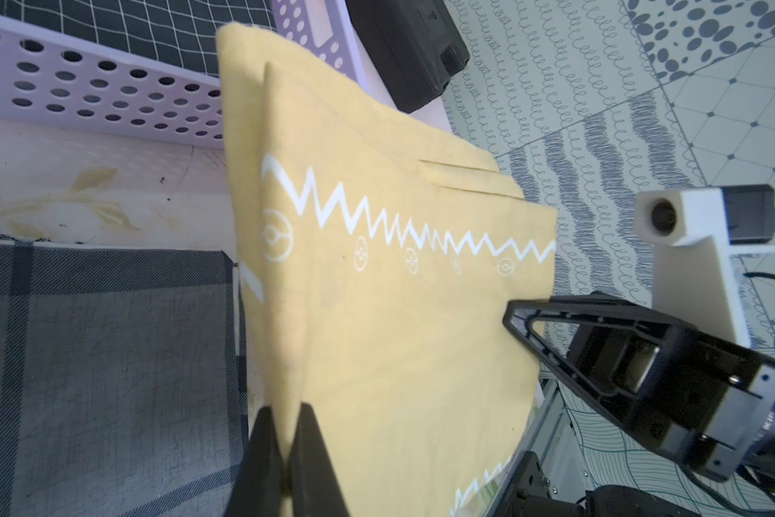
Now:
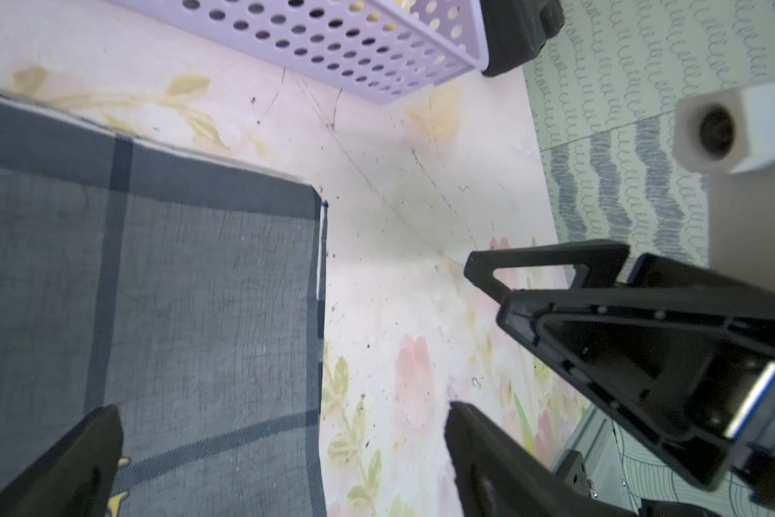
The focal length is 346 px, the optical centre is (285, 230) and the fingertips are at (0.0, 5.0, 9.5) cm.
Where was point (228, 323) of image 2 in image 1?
[143, 396]
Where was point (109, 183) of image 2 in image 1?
[9, 289]
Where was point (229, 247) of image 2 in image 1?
[140, 324]
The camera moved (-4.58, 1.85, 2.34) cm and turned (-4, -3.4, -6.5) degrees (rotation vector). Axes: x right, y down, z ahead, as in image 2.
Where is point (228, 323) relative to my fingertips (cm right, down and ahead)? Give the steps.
Same point in image 1: (143, 396)
Lens distortion: small
With the camera's turn undone = (143, 396) rotated by (4, 3.4, 6.5) degrees = (155, 349)
Disparity in x = 155 - 228 = -73 px
Pixels from centre = 155 - 285 = -130 px
Depth = (focal length * move right - pixels from centre * move ahead) / disparity = (346 * (-4.58) - (-130) * 2.34) / (-73) = (-1584.68 - (-304.2)) / (-73) = -1280.48 / (-73) = 17.5 cm
Right of the camera: about -2.9 cm
Down from the camera: about 4.4 cm
From the fingertips = (right, down, depth) - fingertips = (-2.9, 4.4, 17.5) - (0.0, 5.0, 9.5) = (-2.9, -0.6, 8.0) cm
Would the fingertips close on that exact spot? no
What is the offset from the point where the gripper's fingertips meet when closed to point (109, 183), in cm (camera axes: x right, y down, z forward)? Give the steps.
Same point in image 1: (9, 289)
Lens distortion: small
With the camera's turn undone = (9, 289) rotated by (4, 3.4, 6.5) degrees = (39, 234)
Disparity in x = 39 - 109 = -70 px
Pixels from centre = 39 - 285 = -246 px
Depth = (focal length * move right - pixels from centre * move ahead) / disparity = (346 * (-4.58) - (-246) * 2.34) / (-70) = (-1584.68 - (-575.64)) / (-70) = -1009.04 / (-70) = 14.4 cm
Right of the camera = (x - centre x) * depth / focal length = (109 - 285) * 14.4 / 346 = -7.3 cm
Down from the camera = (y - centre y) * depth / focal length = (183 - 230) * 14.4 / 346 = -2.0 cm
From the fingertips = (right, down, depth) - fingertips = (-7.3, -2.0, 14.4) - (0.0, 5.0, 9.5) = (-7.3, -7.0, 4.9) cm
Would the fingertips close on that exact spot? no
